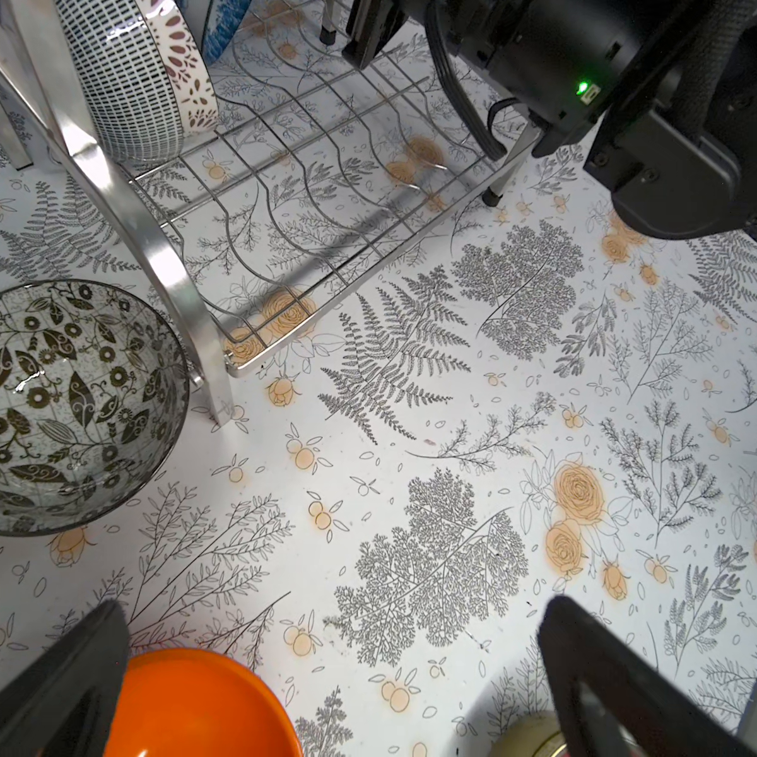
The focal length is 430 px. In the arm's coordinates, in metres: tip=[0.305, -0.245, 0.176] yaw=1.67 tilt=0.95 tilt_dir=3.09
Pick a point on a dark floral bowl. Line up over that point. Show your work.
Dark floral bowl: at (48, 390)
Going straight down, the gripper lands at: (270, 608)
Error right in the picture ≈ -0.133 m
Error up in the picture ≈ 0.105 m
Picture right, in the arm's axes = (cos(yaw), sin(yaw)) = (cos(1.67), sin(1.67)) = (-0.099, 0.995)
Picture up, in the arm's axes = (-sin(yaw), cos(yaw)) = (-0.995, -0.099)
Move = error right · picture right + error up · picture up = -0.133 · (-0.099, 0.995) + 0.105 · (-0.995, -0.099) = (-0.091, -0.143) m
Goal = tip + move = (0.305, -0.245) + (-0.091, -0.143) = (0.214, -0.388) m
Distance to move = √((-0.091)² + (-0.143)²) = 0.169 m
Lined up before the move (within 0.02 m)? 0.169 ≥ 0.02, so no
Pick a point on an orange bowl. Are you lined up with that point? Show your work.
Orange bowl: at (195, 705)
Going straight down, the gripper lands at: (270, 608)
Error right in the picture ≈ -0.034 m
Error up in the picture ≈ -0.037 m
Picture right, in the arm's axes = (cos(yaw), sin(yaw)) = (cos(1.67), sin(1.67)) = (-0.099, 0.995)
Picture up, in the arm's axes = (-sin(yaw), cos(yaw)) = (-0.995, -0.099)
Move = error right · picture right + error up · picture up = -0.034 · (-0.099, 0.995) + (-0.037) · (-0.995, -0.099) = (0.040, -0.030) m
Goal = tip + move = (0.305, -0.245) + (0.040, -0.030) = (0.345, -0.275) m
Distance to move = √(0.040² + (-0.030)²) = 0.050 m
Lined up (within 0.02 m)? 0.050 ≥ 0.02, so no
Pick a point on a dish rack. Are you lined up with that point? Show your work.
Dish rack: at (338, 161)
Going straight down, the gripper lands at: (270, 608)
Error right in the picture ≈ 0.040 m
Error up in the picture ≈ 0.331 m
Picture right, in the arm's axes = (cos(yaw), sin(yaw)) = (cos(1.67), sin(1.67)) = (-0.099, 0.995)
Picture up, in the arm's axes = (-sin(yaw), cos(yaw)) = (-0.995, -0.099)
Move = error right · picture right + error up · picture up = 0.040 · (-0.099, 0.995) + 0.331 · (-0.995, -0.099) = (-0.333, 0.007) m
Goal = tip + move = (0.305, -0.245) + (-0.333, 0.007) = (-0.028, -0.238) m
Distance to move = √((-0.333)² + 0.007²) = 0.333 m
Lined up (within 0.02 m)? 0.333 ≥ 0.02, so no
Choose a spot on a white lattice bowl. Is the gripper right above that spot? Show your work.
White lattice bowl: at (140, 67)
Going straight down, the gripper lands at: (270, 608)
Error right in the picture ≈ -0.087 m
Error up in the picture ≈ 0.224 m
Picture right, in the arm's axes = (cos(yaw), sin(yaw)) = (cos(1.67), sin(1.67)) = (-0.099, 0.995)
Picture up, in the arm's axes = (-sin(yaw), cos(yaw)) = (-0.995, -0.099)
Move = error right · picture right + error up · picture up = -0.087 · (-0.099, 0.995) + 0.224 · (-0.995, -0.099) = (-0.214, -0.109) m
Goal = tip + move = (0.305, -0.245) + (-0.214, -0.109) = (0.091, -0.354) m
Distance to move = √((-0.214)² + (-0.109)²) = 0.240 m
Lined up (within 0.02 m)? 0.240 ≥ 0.02, so no
